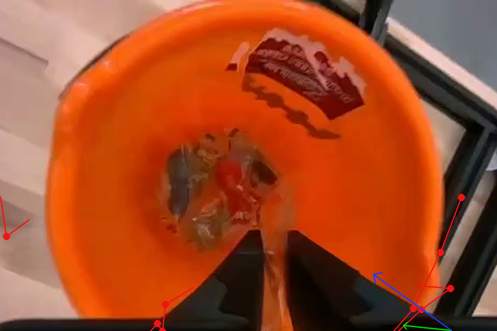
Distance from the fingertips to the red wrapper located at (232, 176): 14.9 centimetres.
